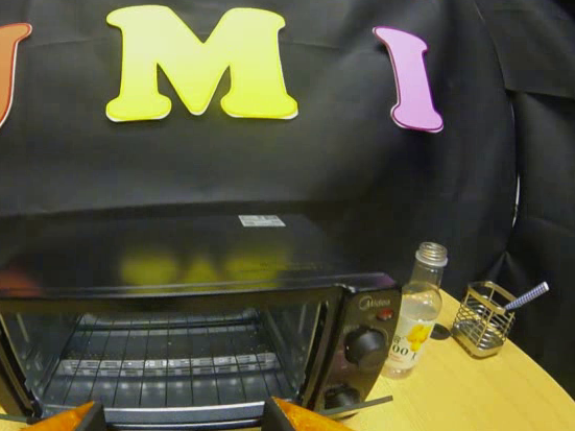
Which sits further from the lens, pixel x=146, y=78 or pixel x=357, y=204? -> pixel x=357, y=204
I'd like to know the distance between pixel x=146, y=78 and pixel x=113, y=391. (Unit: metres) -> around 0.520 metres
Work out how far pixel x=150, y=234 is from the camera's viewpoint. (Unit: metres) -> around 0.303 metres
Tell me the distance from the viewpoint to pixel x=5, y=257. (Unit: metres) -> around 0.410 metres
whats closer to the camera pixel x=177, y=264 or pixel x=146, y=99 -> pixel x=177, y=264
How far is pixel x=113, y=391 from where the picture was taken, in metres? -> around 0.228 metres
